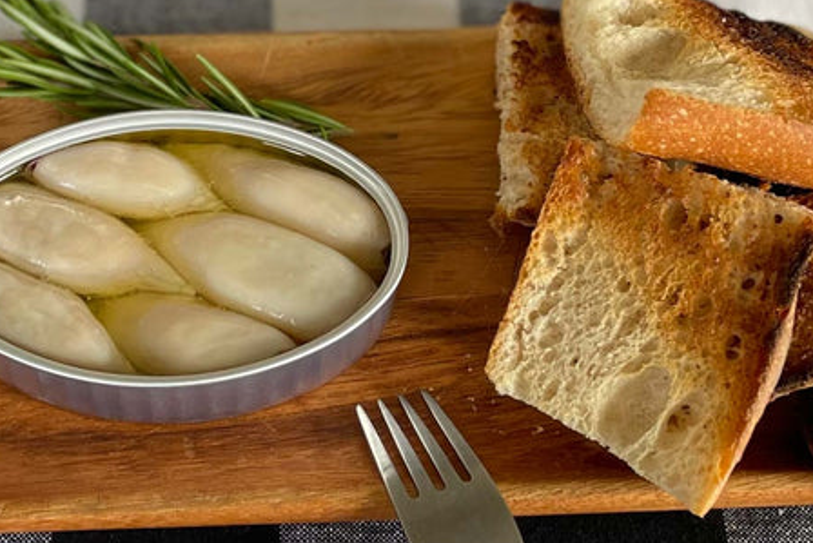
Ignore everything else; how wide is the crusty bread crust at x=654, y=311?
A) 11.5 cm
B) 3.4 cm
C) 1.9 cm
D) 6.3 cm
D
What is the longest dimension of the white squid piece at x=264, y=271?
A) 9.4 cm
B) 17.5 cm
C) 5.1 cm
C
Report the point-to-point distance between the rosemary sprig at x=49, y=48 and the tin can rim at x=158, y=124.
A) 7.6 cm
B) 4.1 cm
B
